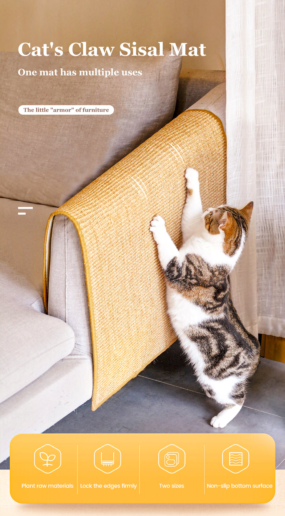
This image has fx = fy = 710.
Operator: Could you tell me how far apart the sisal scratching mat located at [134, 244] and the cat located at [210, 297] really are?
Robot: ~0.25 metres
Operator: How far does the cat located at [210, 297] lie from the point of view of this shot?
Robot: ~1.74 metres
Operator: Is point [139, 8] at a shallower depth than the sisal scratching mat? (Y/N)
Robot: N
